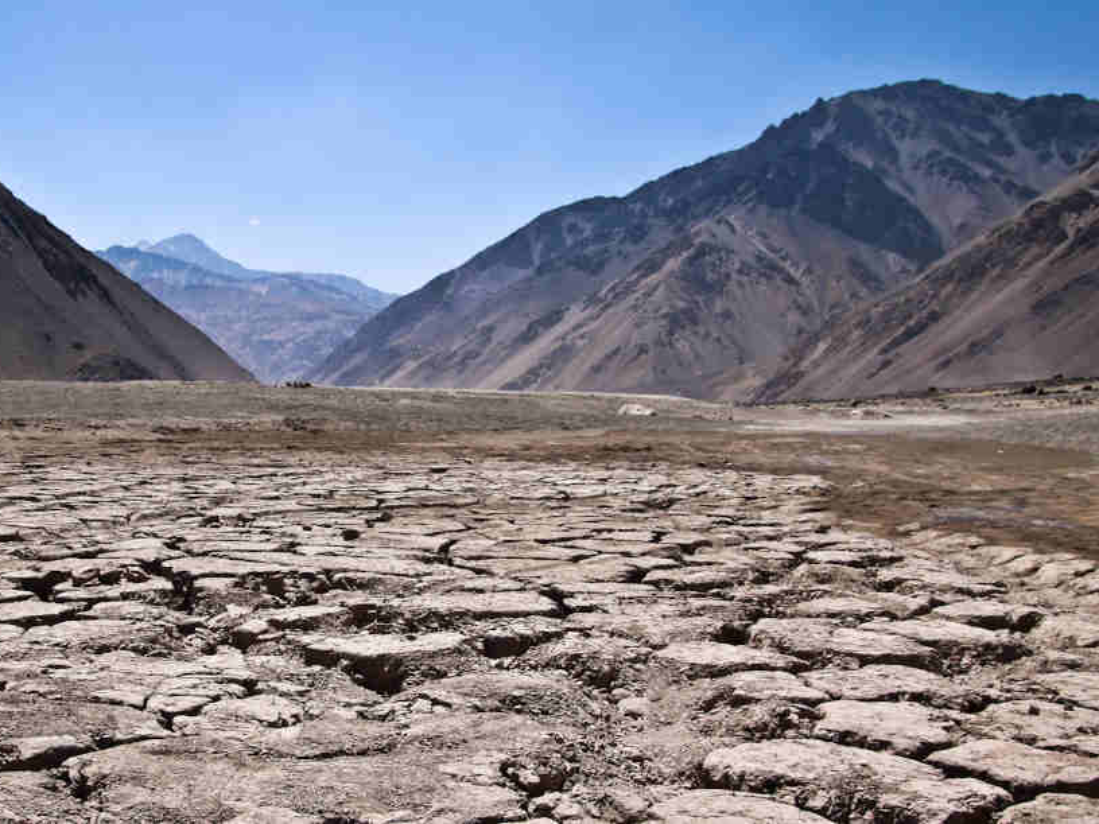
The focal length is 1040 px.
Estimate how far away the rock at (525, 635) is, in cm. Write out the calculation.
Edge pixels: (479, 648), (564, 627)
Real span ≈ 36.9 cm
Span in pixels = √((564 - 479)² + (648 - 627)²) = 88 px
Distance = focal length · real span / span in pixels = 1040 · 36.9 / 88 = 436.1 cm
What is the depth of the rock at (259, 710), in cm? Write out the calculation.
Edge pixels: (204, 706), (301, 719)
Real span ≈ 33.1 cm
Span in pixels = √((301 - 204)² + (719 - 706)²) = 98 px
Distance = focal length · real span / span in pixels = 1040 · 33.1 / 98 = 351.3 cm
